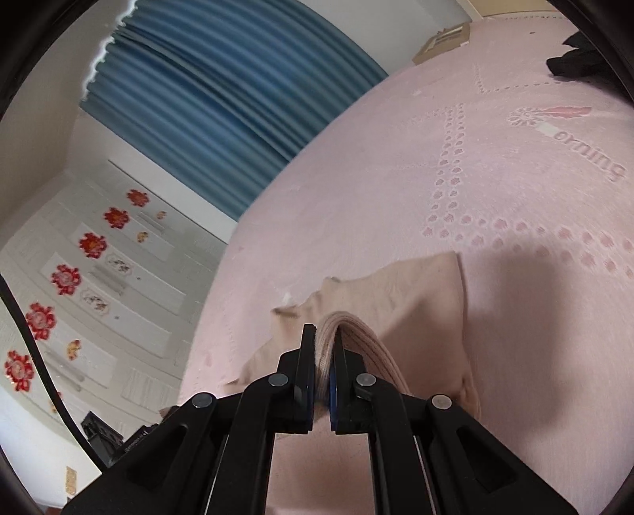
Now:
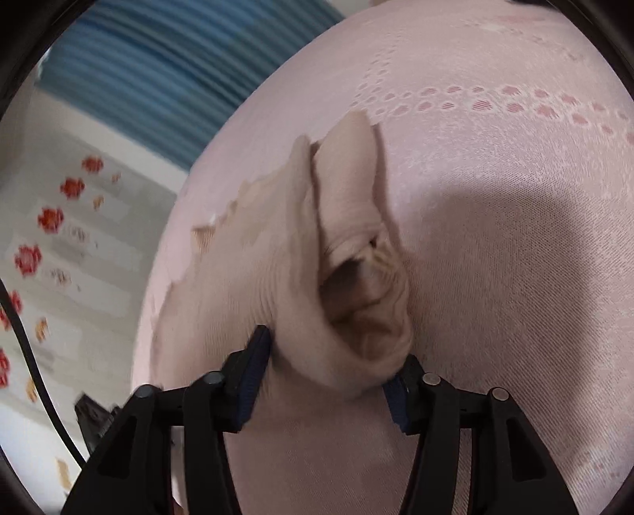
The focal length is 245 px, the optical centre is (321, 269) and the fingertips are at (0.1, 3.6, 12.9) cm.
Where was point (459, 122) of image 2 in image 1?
[525, 270]
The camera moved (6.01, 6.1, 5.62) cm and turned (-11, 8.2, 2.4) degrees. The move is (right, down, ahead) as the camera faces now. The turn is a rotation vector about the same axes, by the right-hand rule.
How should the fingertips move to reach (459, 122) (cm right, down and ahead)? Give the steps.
Same point in image 1: (525, 270)
Lens distortion: too large to triangulate
Estimated depth ≈ 12.4 cm
Right of the camera ≈ 9.4 cm
Down from the camera ≈ -10.0 cm
From the fingertips = (right, down, depth) − fingertips = (9.4, -10.0, 12.4) − (0.1, 3.6, 12.9) = (9.3, -13.6, -0.5) cm
Would closing now pinch that exact spot? no
